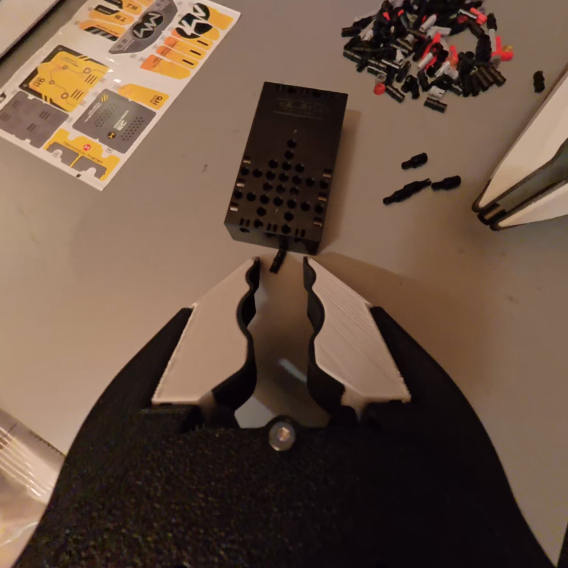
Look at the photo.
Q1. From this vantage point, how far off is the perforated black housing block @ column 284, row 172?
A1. 143 mm

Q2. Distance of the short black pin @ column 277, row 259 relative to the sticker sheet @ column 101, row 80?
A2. 209 mm

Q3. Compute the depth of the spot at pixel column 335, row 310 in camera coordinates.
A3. 93 mm

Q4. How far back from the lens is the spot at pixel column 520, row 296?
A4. 148 mm

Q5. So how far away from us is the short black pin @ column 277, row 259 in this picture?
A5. 153 mm

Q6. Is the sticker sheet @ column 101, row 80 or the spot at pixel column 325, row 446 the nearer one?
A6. the spot at pixel column 325, row 446

